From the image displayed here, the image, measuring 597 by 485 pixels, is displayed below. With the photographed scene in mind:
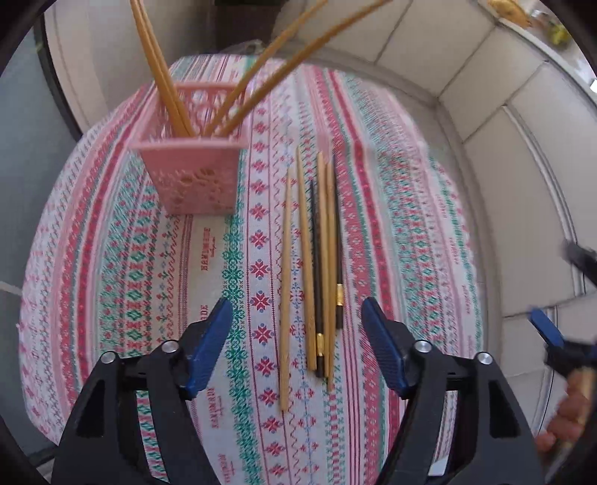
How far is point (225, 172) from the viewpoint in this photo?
144mm

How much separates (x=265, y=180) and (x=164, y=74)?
0.142 meters

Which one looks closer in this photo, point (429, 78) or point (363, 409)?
point (363, 409)

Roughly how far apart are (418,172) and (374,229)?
131 millimetres

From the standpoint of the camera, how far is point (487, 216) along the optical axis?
664 millimetres

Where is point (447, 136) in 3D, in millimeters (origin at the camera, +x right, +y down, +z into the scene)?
(711, -515, 841)

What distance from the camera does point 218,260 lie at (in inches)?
7.37

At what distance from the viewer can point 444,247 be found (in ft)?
0.812

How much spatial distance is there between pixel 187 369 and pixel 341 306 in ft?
0.484

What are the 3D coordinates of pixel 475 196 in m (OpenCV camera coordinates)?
(0.734, -0.198, 0.730)

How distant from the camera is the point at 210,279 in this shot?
0.591 ft

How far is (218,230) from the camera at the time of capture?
0.196 metres

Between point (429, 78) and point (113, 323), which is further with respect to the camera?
point (429, 78)

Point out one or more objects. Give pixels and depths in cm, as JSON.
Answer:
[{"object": "pink basket", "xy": [194, 175], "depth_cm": 14.2}, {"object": "patterned tablecloth", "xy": [410, 209], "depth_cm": 25.3}]

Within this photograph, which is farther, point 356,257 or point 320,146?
point 320,146

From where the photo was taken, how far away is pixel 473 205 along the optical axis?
0.706 meters

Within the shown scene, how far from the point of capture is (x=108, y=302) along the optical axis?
0.149 meters

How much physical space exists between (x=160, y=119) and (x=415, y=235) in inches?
10.83
